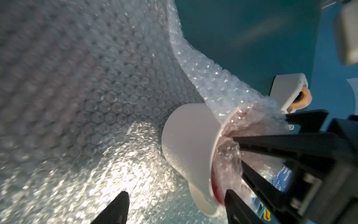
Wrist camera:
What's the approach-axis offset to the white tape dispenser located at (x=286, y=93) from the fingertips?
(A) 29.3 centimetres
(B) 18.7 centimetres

(B)

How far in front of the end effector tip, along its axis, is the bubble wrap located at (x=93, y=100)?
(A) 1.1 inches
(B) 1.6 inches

(B)

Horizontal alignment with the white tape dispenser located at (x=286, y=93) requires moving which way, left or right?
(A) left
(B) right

(B)

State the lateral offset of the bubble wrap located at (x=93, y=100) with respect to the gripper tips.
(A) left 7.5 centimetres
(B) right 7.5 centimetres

(A)

